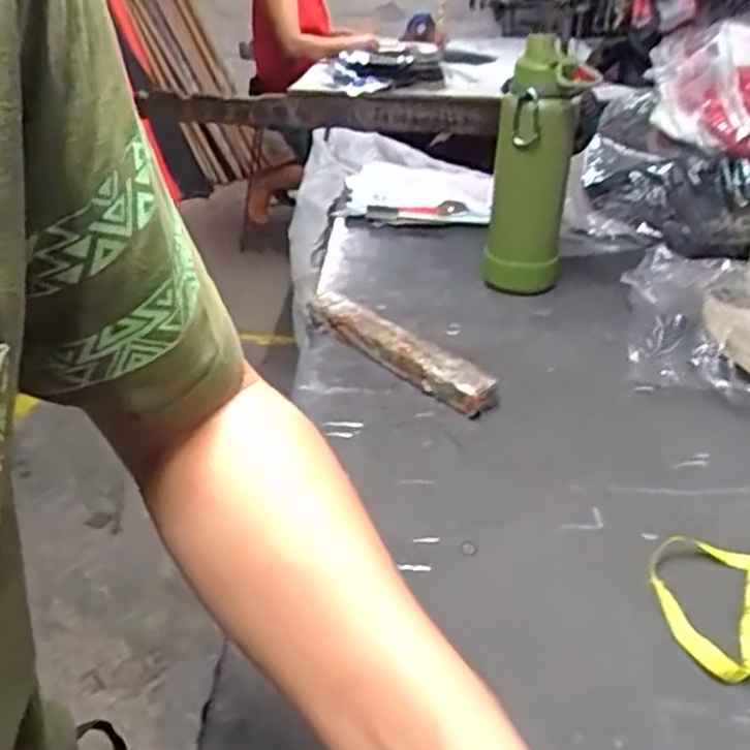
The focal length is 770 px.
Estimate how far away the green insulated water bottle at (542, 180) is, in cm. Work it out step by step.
Edge pixels: (555, 35), (499, 290)
Real span ~ 32.5 cm
Span in pixels = sqrt((555 - 499)**2 + (290 - 35)**2) = 261 px
Depth = focal length * real span / span in pixels = 770 * 32.5 / 261 = 95.9 cm
